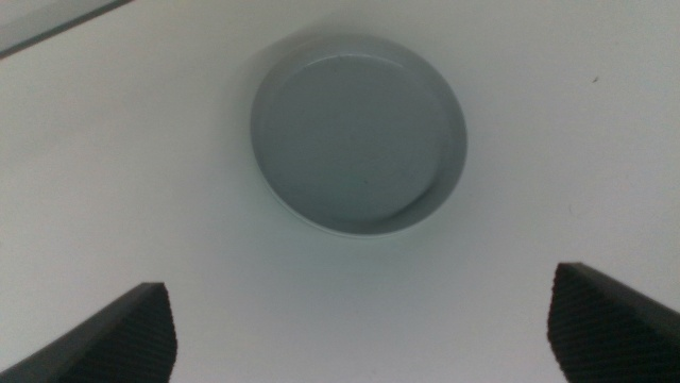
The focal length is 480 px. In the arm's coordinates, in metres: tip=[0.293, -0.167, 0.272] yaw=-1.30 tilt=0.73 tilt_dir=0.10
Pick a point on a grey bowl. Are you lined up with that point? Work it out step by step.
Grey bowl: at (359, 137)
Where the gripper would land, going straight down: (301, 345)
Gap right in the image ~ 0.053 m
Gap up in the image ~ 0.171 m
Image right, in the arm's axes = (cos(yaw), sin(yaw)) = (cos(-1.30), sin(-1.30)) = (0.267, -0.964)
Image up, in the arm's axes = (-sin(yaw), cos(yaw)) = (0.964, 0.267)
Move = gap right * image right + gap up * image up = 0.053 * (0.267, -0.964) + 0.171 * (0.964, 0.267) = (0.179, -0.005) m
Goal = tip + move = (0.293, -0.167) + (0.179, -0.005) = (0.472, -0.172) m
Distance to move = sqrt(0.179**2 + (-0.005)**2) = 0.179 m
Lined up (within 0.02 m)? 0.179 >= 0.02, so no
